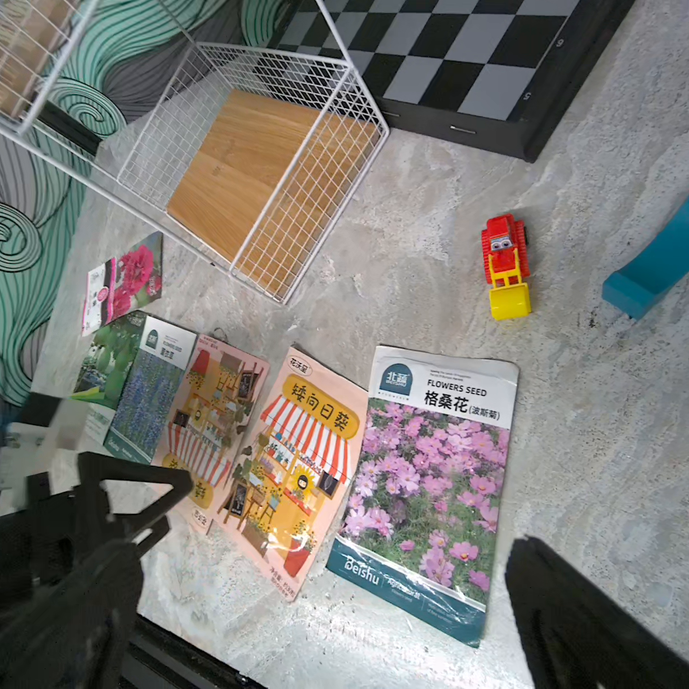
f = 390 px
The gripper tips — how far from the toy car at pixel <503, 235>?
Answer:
That's about 25.1 cm.
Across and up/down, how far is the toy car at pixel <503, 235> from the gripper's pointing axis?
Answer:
You'd move 13.2 cm right and 2.9 cm up.
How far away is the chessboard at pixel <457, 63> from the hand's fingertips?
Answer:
Something like 36.8 cm.
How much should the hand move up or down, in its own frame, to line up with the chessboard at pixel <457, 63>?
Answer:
Shift 13.8 cm up.
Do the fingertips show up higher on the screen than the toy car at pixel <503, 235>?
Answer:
No.
